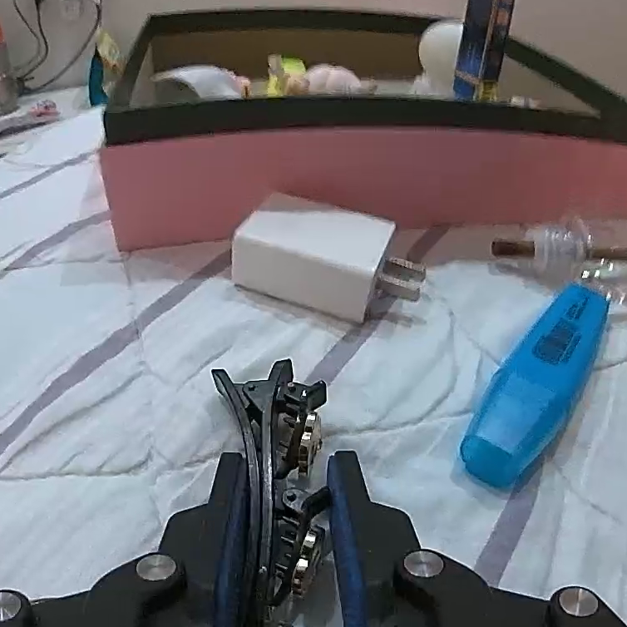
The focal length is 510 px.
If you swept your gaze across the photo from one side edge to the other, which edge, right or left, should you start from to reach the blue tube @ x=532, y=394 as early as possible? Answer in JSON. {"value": "right"}
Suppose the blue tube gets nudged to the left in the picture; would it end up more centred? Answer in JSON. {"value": "yes"}
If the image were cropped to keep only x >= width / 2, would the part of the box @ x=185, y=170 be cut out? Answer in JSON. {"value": "yes"}
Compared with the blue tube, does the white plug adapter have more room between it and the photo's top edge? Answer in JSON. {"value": "no"}
